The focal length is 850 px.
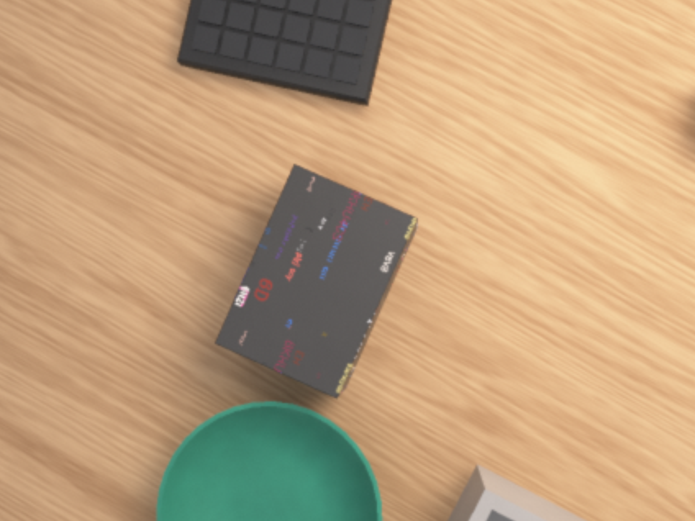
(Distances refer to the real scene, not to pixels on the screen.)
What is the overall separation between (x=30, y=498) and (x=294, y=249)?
26.0 centimetres

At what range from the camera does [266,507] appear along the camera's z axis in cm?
56.2

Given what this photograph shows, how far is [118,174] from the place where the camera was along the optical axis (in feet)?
1.92

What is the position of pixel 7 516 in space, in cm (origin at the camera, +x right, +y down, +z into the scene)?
(-23.2, 17.5, 58.2)

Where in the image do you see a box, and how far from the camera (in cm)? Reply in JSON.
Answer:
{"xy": [317, 280], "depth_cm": 50.7}

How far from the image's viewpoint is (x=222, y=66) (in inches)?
22.39

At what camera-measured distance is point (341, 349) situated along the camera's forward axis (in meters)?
0.50

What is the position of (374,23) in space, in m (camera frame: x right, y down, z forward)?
(0.018, -0.154, 0.561)

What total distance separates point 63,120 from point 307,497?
0.30 m

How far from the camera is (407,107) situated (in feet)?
1.87

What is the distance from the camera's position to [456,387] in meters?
0.56

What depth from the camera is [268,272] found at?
510 millimetres

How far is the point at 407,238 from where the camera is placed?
0.50 meters

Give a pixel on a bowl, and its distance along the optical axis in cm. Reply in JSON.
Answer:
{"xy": [269, 515], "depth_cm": 56.2}
